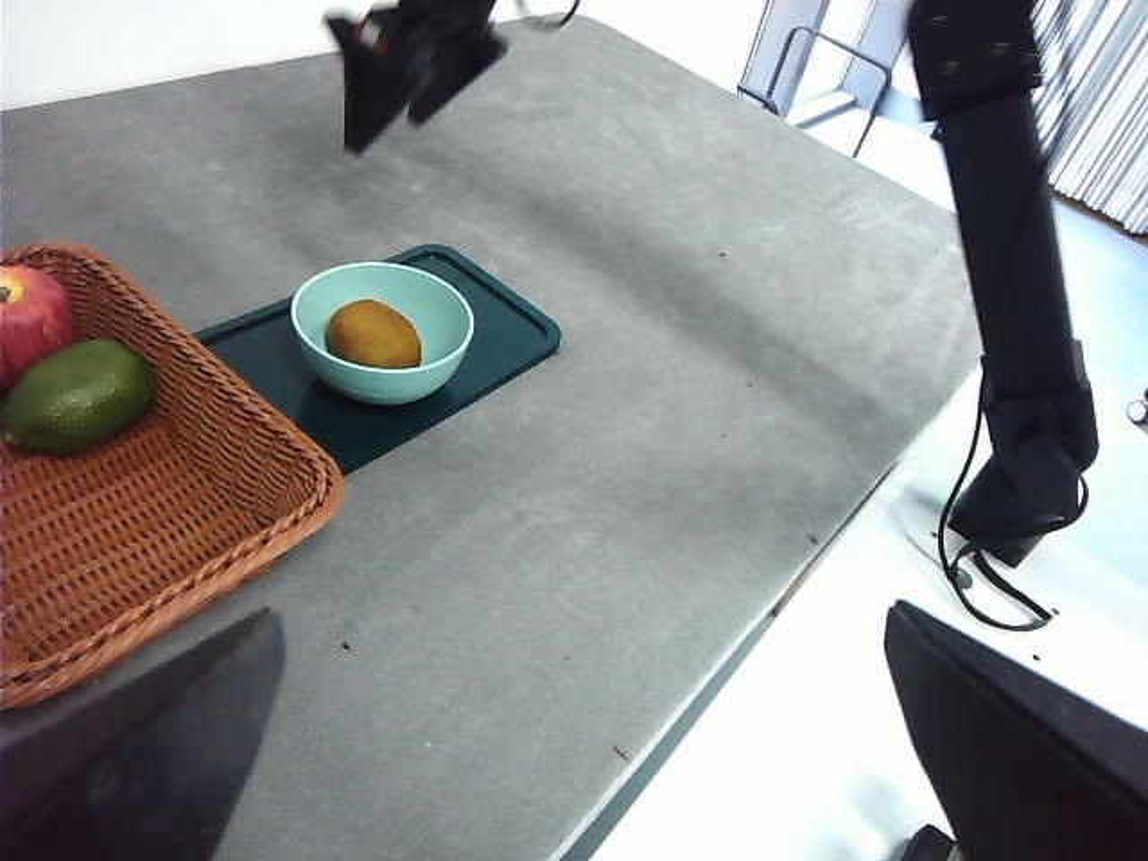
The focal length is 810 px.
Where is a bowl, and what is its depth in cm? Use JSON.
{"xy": [381, 382], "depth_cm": 53.9}
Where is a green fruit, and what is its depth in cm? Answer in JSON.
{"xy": [78, 397], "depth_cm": 45.4}
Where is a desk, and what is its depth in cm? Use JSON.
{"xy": [682, 413], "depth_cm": 63.8}
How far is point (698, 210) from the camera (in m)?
0.88
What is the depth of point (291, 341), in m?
0.60
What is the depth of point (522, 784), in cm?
41.2
